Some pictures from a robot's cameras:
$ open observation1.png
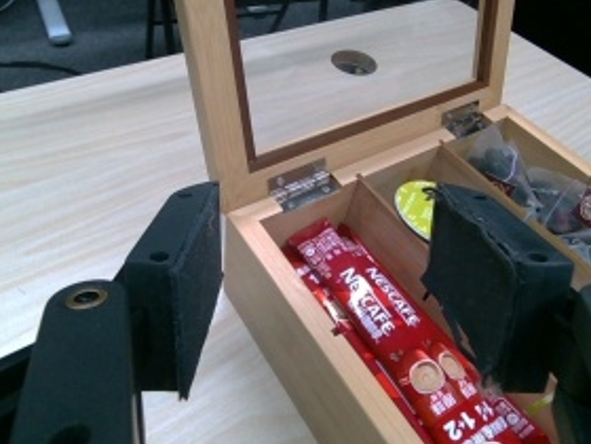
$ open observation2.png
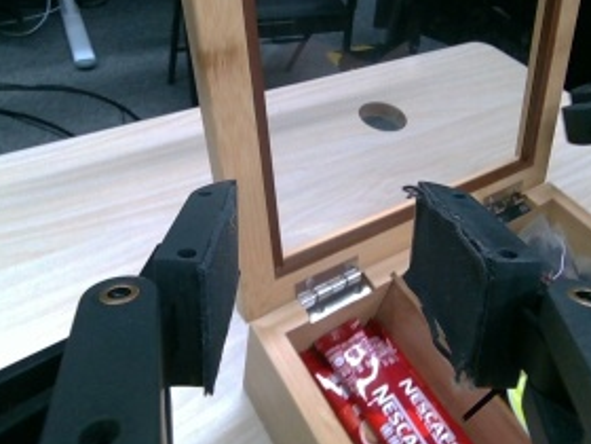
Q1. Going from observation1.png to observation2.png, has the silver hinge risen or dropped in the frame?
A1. Dropped.

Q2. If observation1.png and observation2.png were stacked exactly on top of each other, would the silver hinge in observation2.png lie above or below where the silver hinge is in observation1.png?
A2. Below.

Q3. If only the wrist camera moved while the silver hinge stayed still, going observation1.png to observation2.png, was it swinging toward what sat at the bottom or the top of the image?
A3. The top.

